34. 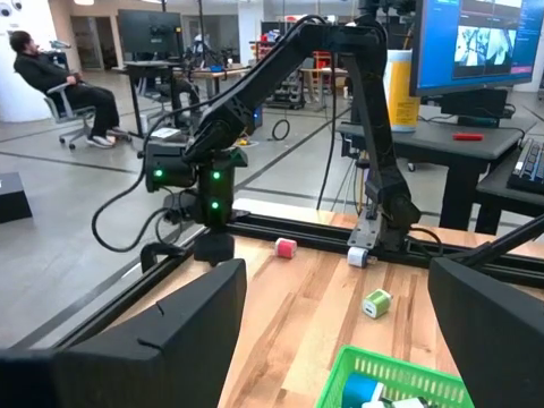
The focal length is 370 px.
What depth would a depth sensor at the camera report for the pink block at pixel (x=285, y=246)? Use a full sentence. The distance between the camera and the pink block at pixel (x=285, y=246) comes out to 69.3 cm.
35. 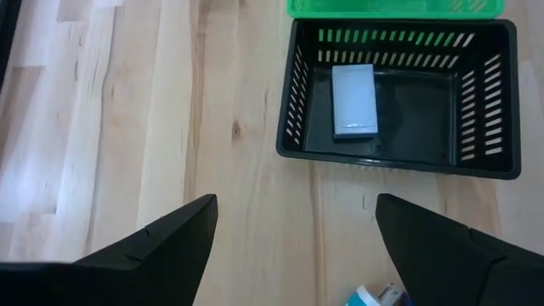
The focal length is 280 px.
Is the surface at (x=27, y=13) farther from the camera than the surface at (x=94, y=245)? yes
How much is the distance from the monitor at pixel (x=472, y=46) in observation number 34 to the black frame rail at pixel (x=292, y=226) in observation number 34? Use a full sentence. The black frame rail at pixel (x=292, y=226) in observation number 34 lies at a distance from the monitor at pixel (x=472, y=46) in observation number 34 of about 71.6 cm.
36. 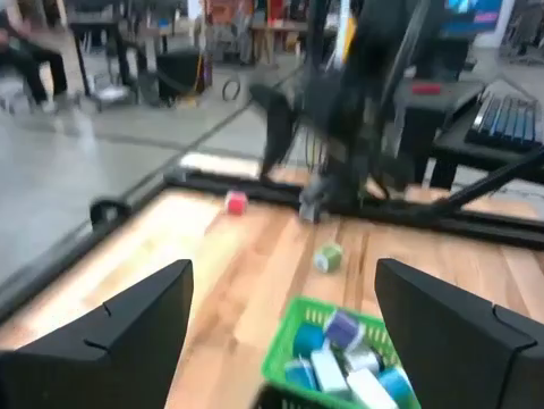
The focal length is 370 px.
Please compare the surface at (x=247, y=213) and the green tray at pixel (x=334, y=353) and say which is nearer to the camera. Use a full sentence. Of the surface at (x=247, y=213) and the green tray at pixel (x=334, y=353), nearest the camera position is the green tray at pixel (x=334, y=353).
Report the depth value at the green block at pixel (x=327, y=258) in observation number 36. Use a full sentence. Measured from the camera, the green block at pixel (x=327, y=258) in observation number 36 is 54.2 cm away.
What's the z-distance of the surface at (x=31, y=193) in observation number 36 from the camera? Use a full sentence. Along the camera's viewing axis, the surface at (x=31, y=193) in observation number 36 is 251.8 cm out.
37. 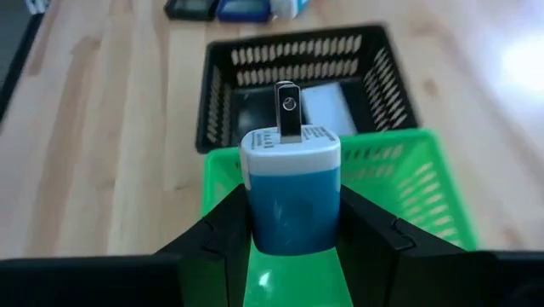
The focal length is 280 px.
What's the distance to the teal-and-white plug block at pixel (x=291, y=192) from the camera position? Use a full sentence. The camera sees the teal-and-white plug block at pixel (x=291, y=192) at a depth of 7.8 cm.
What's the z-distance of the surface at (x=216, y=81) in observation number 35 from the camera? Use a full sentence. Measured from the camera, the surface at (x=216, y=81) in observation number 35 is 27.3 cm away.
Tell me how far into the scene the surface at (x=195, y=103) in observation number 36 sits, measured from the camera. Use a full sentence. The range from the camera to the surface at (x=195, y=103) in observation number 36 is 467.8 cm.
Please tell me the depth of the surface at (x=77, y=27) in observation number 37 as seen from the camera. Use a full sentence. The estimated depth of the surface at (x=77, y=27) in observation number 37 from the camera is 37.2 cm.
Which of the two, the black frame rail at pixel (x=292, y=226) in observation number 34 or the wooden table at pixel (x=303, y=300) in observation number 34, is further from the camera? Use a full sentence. Of the pair the black frame rail at pixel (x=292, y=226) in observation number 34 and the wooden table at pixel (x=303, y=300) in observation number 34, the one farther out is the black frame rail.
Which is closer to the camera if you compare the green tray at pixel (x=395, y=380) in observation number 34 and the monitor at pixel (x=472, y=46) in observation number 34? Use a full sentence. Checking the green tray at pixel (x=395, y=380) in observation number 34 against the monitor at pixel (x=472, y=46) in observation number 34, the one with less depth is the green tray.
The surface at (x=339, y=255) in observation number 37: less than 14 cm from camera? yes
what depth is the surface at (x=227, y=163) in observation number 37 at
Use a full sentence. Seen from the camera, the surface at (x=227, y=163) in observation number 37 lies at a depth of 19.3 cm.
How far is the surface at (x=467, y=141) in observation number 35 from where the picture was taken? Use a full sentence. The depth at the surface at (x=467, y=141) in observation number 35 is 21.6 cm.
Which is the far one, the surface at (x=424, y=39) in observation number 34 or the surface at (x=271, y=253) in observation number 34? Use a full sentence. Depth comparison of the surface at (x=424, y=39) in observation number 34 and the surface at (x=271, y=253) in observation number 34: the farther is the surface at (x=424, y=39) in observation number 34.
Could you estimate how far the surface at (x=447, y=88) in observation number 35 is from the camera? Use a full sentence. The distance between the camera and the surface at (x=447, y=88) in observation number 35 comes out to 23.8 cm.
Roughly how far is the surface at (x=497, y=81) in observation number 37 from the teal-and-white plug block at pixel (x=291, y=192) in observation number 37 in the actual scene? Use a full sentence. distance from the surface at (x=497, y=81) in observation number 37 to the teal-and-white plug block at pixel (x=291, y=192) in observation number 37 is roughly 28.3 cm
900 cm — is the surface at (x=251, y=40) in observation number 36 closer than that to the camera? yes
